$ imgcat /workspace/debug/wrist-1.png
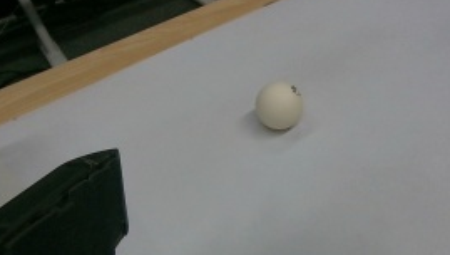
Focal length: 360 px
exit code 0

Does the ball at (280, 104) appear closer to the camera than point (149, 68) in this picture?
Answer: Yes.
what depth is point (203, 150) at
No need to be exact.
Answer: 31 cm.
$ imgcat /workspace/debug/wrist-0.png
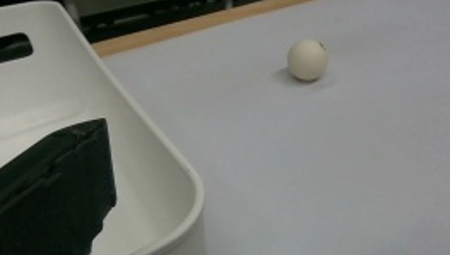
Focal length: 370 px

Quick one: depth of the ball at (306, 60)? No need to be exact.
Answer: 35 cm.
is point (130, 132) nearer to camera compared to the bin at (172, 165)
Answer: No.
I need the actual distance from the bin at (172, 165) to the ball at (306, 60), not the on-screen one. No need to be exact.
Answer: 23 cm.
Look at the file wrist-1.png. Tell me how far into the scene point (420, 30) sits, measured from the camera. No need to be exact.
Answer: 40 cm.
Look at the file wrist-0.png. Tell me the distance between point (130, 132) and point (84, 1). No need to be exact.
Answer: 170 cm.
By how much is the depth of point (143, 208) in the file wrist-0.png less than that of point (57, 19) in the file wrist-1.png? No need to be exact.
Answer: 181 cm.
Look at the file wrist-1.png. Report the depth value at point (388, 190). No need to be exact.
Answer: 25 cm.
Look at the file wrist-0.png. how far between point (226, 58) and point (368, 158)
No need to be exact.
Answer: 21 cm.
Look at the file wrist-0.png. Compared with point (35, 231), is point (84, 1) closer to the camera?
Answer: No.
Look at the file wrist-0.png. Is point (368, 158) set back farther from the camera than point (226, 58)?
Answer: No.
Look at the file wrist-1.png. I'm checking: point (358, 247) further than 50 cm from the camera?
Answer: No.
